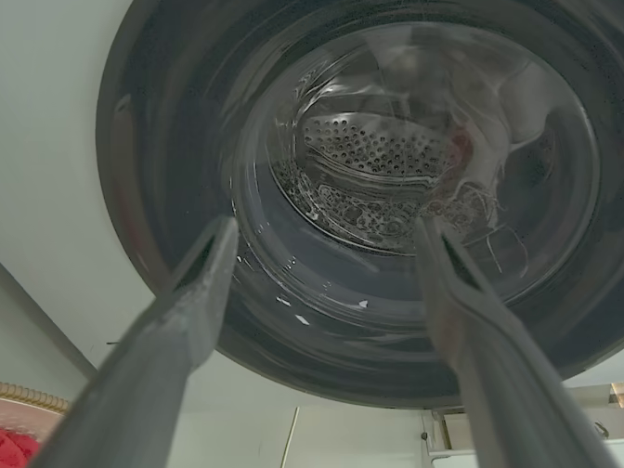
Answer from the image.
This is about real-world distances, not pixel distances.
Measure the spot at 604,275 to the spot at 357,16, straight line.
29.7cm
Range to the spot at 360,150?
40.6cm
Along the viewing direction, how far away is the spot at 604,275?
38.0cm
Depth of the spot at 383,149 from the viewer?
40.0cm
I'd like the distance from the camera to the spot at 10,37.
35.0cm
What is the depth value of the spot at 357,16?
29.4cm
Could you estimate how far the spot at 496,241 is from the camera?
42.6cm
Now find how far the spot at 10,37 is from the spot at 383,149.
31.6cm
